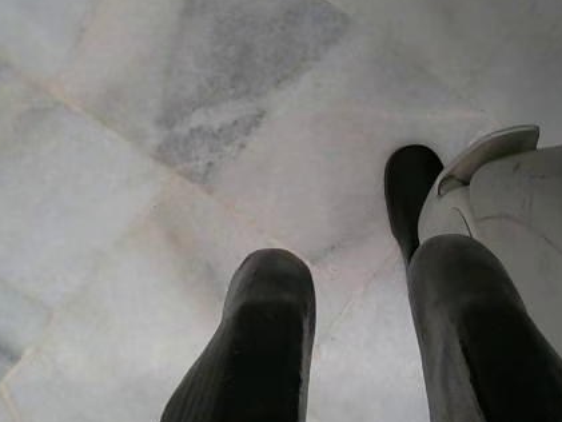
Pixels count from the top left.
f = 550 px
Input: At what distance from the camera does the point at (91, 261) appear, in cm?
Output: Approximately 66.9 centimetres
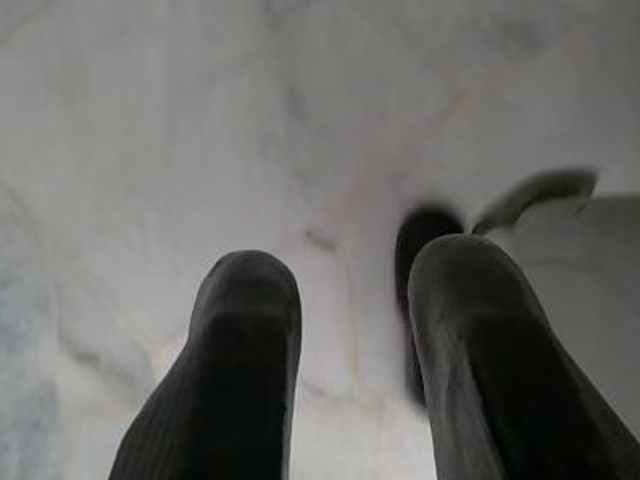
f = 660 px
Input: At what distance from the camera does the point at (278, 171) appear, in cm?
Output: Approximately 61.4 centimetres
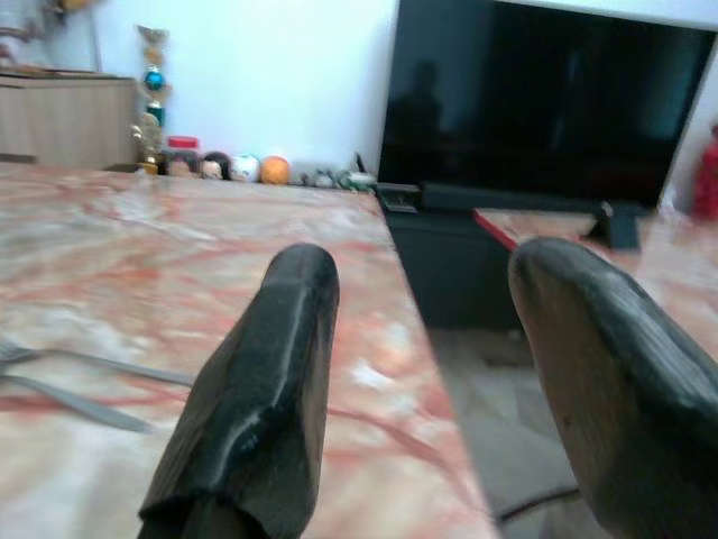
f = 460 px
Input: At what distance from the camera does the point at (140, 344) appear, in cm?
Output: Approximately 38.5 centimetres
